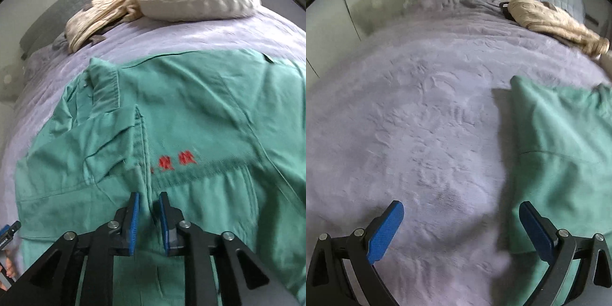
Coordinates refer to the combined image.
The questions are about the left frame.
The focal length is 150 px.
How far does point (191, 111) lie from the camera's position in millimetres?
138

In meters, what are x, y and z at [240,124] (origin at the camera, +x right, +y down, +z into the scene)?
(0.079, -0.026, 0.112)

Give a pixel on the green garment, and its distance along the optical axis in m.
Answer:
[210, 113], 0.127 m

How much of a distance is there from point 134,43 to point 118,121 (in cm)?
25.3

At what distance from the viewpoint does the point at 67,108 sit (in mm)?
223

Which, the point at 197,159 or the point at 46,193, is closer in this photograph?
the point at 197,159

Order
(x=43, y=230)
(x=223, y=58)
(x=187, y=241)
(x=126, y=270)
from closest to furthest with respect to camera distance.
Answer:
(x=187, y=241)
(x=126, y=270)
(x=223, y=58)
(x=43, y=230)

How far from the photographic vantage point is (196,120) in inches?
5.28

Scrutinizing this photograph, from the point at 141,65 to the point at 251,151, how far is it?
0.586ft

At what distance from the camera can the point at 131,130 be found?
0.15 m

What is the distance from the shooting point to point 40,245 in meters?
0.15

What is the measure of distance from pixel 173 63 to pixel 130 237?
7.31 inches

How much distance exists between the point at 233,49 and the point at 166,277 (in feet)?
0.98

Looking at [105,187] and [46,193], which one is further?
[46,193]

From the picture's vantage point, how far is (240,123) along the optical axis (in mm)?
112

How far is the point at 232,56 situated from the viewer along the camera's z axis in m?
0.13

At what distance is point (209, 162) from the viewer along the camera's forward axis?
0.12m

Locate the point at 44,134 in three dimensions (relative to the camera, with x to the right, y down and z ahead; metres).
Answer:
(-0.232, -0.042, 0.243)
